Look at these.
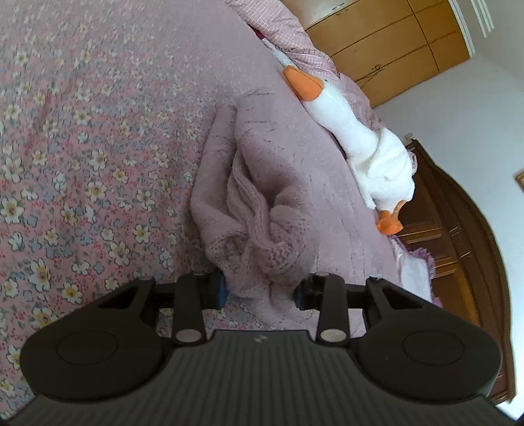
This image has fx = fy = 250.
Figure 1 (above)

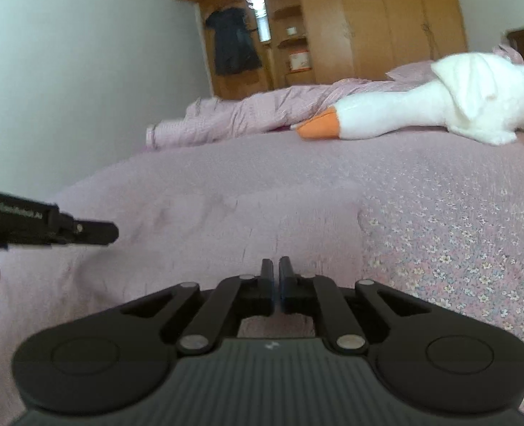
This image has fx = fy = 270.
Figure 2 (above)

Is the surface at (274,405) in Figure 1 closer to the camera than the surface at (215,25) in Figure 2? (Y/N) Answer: Y
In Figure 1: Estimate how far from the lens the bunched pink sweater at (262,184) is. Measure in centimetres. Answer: ~15.2 cm
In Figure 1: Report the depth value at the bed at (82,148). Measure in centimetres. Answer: ~10.1 cm
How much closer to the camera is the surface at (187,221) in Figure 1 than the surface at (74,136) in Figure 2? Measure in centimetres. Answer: 168.1 cm
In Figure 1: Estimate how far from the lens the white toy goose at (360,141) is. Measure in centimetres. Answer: ~81.3 cm
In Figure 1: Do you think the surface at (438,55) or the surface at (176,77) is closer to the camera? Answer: The surface at (176,77)
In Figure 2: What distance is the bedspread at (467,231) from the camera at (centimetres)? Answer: ~21.9 cm
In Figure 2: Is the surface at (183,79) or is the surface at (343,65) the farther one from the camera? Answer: The surface at (183,79)
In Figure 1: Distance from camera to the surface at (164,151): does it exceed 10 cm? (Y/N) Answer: Y
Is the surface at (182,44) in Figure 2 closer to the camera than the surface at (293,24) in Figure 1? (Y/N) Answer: N
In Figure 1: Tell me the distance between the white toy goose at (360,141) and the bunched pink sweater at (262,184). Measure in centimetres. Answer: ~78.2 cm
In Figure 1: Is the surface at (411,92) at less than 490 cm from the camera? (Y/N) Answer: Y
